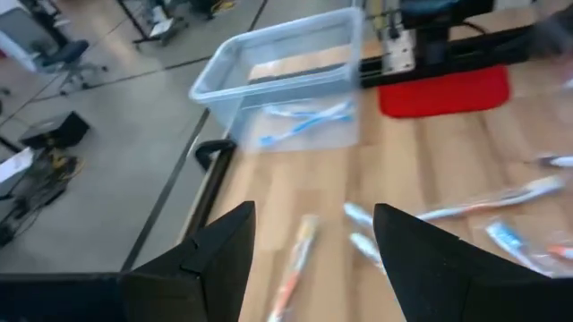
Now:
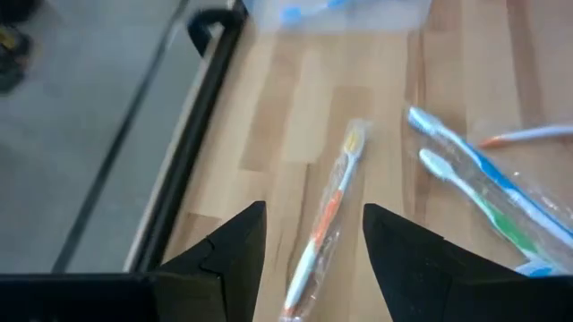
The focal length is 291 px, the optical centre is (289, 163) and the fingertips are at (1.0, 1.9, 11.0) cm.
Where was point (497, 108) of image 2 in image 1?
[408, 199]
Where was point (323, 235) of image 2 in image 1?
[285, 302]
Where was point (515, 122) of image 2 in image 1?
[419, 209]
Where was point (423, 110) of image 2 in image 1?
[356, 204]
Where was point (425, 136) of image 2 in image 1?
[357, 224]
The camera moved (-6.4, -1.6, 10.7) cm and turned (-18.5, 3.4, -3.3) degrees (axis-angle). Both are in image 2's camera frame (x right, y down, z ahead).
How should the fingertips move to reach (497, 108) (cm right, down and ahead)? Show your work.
Same point in image 1: (408, 199)
Lens distortion: small
Without the rotation = (408, 199) rotated by (18.5, -3.4, 3.3) degrees = (390, 111)
Shift in x = 390 - 497 = -107 px
Pixels from centre = 390 - 289 = 101 px
Depth = (focal length * move right - pixels from centre * move ahead) / shift = (291 * (-6.4) - 101 * 10.7) / (-107) = (-1862.4 - 1080.7) / (-107) = -2943.1 / (-107) = 27.5 cm
Right of the camera ~ 20.0 cm
Down from the camera ~ -5.3 cm
Offset = (right, down, depth) - fingertips = (20.0, -5.3, 27.5) - (1.0, 1.9, 11.0) = (19.0, -7.2, 16.5) cm
Would closing now pinch that exact spot? no
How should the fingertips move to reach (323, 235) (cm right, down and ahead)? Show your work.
Same point in image 1: (285, 302)
Lens distortion: small
Without the rotation = (285, 302) rotated by (18.5, -3.4, 3.3) degrees = (264, 198)
Shift in x = 264 - 323 = -59 px
Pixels from centre = 264 - 289 = -25 px
Depth = (focal length * move right - pixels from centre * move ahead) / shift = (291 * (-6.4) - (-25) * 10.7) / (-59) = (-1862.4 - (-267.5)) / (-59) = -1594.9 / (-59) = 27.0 cm
Right of the camera = (x - centre x) * depth / focal length = (323 - 289) * 27.0 / 291 = 3.2 cm
Down from the camera = (y - centre y) * depth / focal length = (235 - 163) * 27.0 / 291 = 6.7 cm
Offset = (right, down, depth) - fingertips = (3.2, 6.7, 27.0) - (1.0, 1.9, 11.0) = (2.2, 4.8, 16.0) cm
Would closing now pinch that exact spot? no
